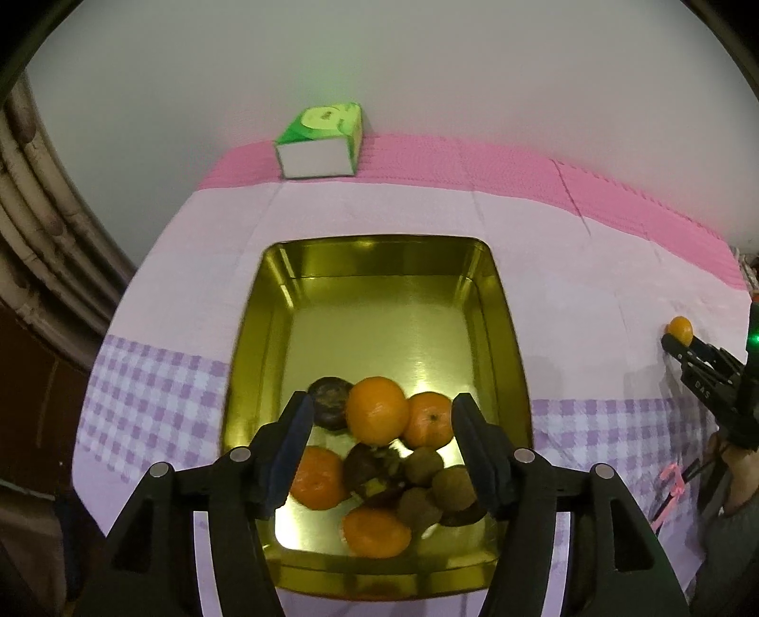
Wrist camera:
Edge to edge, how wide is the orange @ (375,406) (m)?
0.035 metres
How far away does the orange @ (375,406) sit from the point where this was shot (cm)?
15.1 centimetres
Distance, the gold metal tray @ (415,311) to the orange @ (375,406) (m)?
0.102 metres
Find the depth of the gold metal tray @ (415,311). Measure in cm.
23.2 centimetres
